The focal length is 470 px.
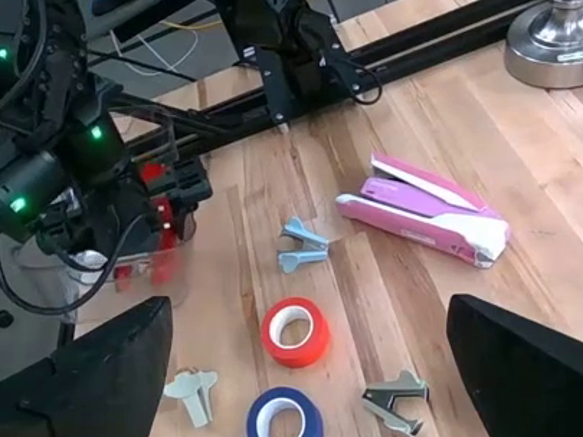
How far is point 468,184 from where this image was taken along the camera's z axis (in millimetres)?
508

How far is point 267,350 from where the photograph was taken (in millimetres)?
434

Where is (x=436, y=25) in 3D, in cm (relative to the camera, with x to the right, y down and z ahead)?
(20.4, -27.3, 67.0)

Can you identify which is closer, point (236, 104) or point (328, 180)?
point (328, 180)

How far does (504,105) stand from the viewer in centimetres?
56.2

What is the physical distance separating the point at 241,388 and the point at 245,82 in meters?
0.494

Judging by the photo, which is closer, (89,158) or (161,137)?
(89,158)

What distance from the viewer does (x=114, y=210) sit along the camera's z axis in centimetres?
42.9

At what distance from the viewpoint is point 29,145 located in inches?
13.94

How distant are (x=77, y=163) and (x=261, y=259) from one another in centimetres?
22.0

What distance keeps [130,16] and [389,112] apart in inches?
24.97

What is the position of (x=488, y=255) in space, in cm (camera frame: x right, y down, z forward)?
(17.8, 3.3, 42.8)

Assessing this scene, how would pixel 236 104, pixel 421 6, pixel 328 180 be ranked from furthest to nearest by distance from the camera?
pixel 421 6, pixel 236 104, pixel 328 180

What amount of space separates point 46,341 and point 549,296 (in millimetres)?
1633

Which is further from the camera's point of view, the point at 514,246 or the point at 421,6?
the point at 421,6

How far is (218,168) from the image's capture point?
64.9cm

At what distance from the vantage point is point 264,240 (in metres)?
0.543

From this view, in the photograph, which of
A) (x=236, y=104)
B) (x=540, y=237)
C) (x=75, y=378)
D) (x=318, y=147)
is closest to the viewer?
(x=75, y=378)

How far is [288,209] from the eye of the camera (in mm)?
562

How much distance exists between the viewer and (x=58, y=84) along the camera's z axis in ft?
1.144

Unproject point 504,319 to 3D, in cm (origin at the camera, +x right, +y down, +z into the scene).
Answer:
(4.1, 2.0, 9.1)

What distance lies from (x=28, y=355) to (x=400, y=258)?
1.561 meters

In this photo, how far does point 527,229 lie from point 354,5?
1925mm
